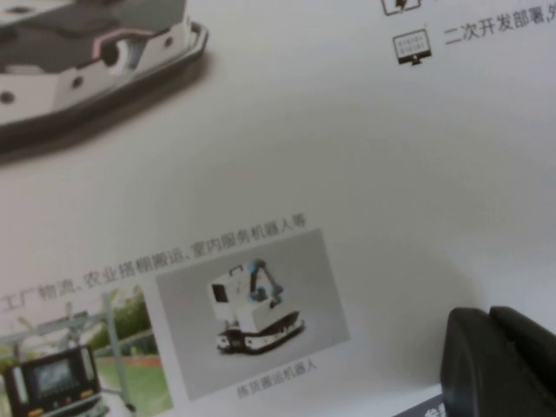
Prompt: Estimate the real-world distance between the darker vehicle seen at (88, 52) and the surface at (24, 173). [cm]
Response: 2.8

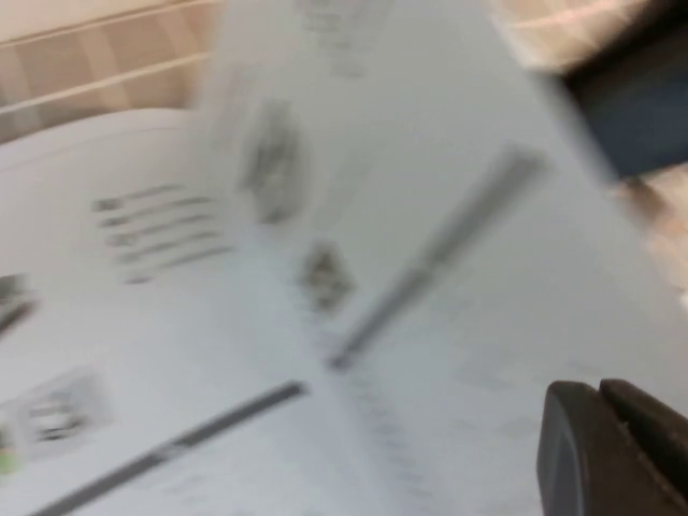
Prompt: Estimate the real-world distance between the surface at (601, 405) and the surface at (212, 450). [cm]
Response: 23.6

